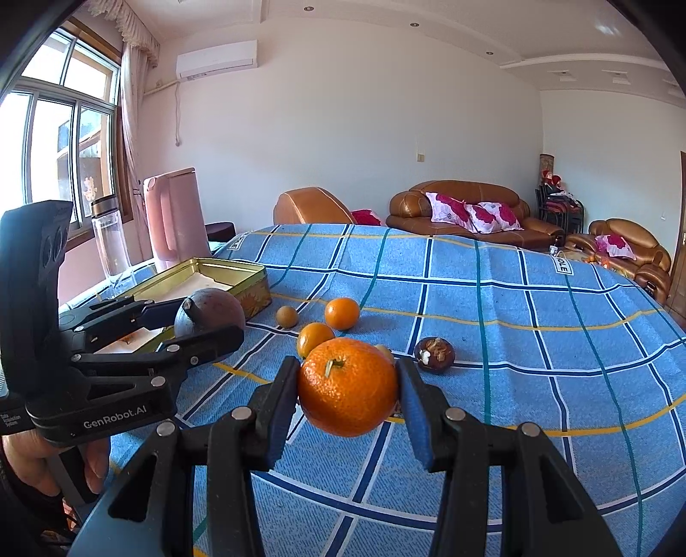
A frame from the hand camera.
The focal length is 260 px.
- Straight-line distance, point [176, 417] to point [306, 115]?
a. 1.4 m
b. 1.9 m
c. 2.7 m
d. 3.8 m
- c.
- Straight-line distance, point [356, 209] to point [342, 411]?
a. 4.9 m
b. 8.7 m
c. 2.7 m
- c.
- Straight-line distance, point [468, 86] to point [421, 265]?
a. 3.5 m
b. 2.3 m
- a.
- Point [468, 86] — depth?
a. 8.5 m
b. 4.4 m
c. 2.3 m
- c.
